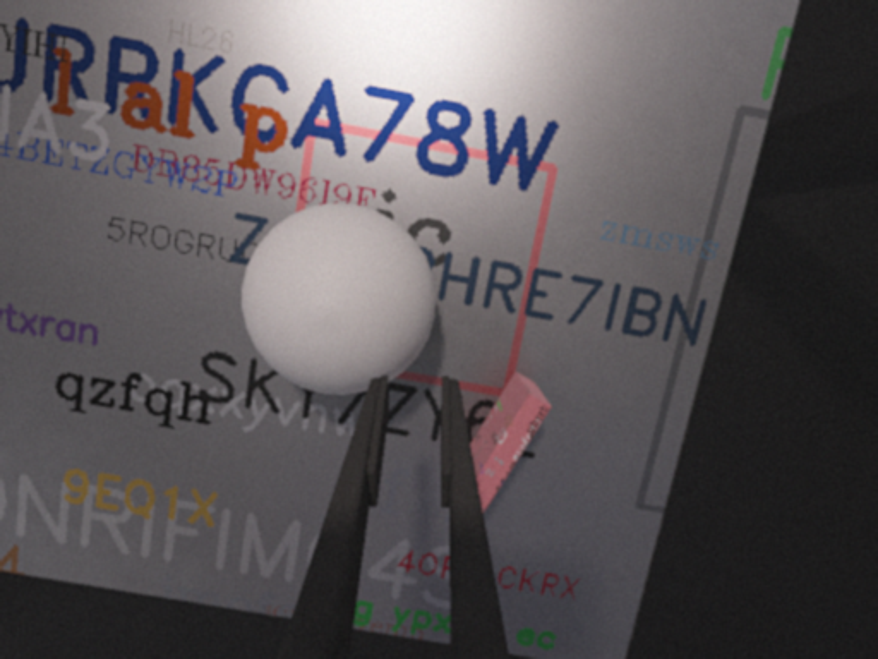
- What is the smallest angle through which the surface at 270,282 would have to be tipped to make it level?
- 35°.
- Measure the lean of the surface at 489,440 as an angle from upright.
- 1°.
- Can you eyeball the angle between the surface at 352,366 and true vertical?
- 53°.
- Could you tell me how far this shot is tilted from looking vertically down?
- 9°.
